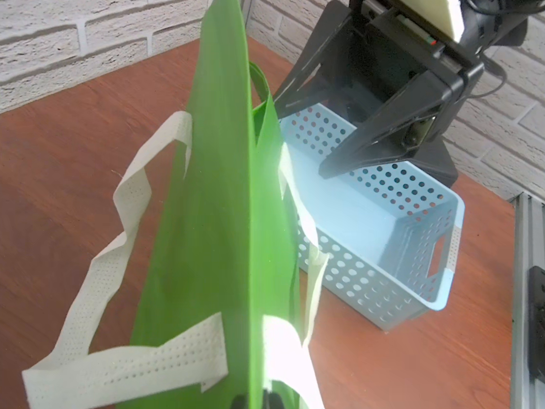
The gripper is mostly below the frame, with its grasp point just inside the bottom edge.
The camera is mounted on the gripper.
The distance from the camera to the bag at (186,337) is 11 cm.
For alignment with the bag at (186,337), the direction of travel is left.
